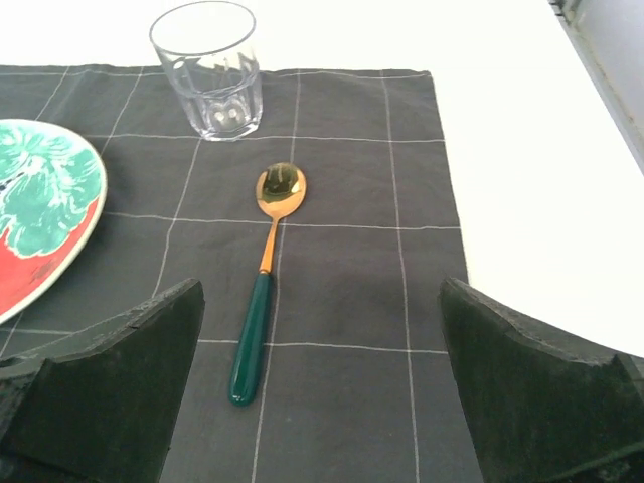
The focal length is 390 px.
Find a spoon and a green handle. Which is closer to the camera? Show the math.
Spoon: at (280, 190), depth ≈ 30.0 cm
Green handle: at (249, 361), depth ≈ 23.8 cm
Depths: 23.8 < 30.0
Closer: green handle
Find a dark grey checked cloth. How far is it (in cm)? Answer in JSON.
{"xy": [356, 405], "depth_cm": 22.8}
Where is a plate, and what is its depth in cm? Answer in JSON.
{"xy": [52, 171], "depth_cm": 32.3}
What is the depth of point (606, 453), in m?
0.065
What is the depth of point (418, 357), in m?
0.243
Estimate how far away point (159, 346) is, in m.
0.108
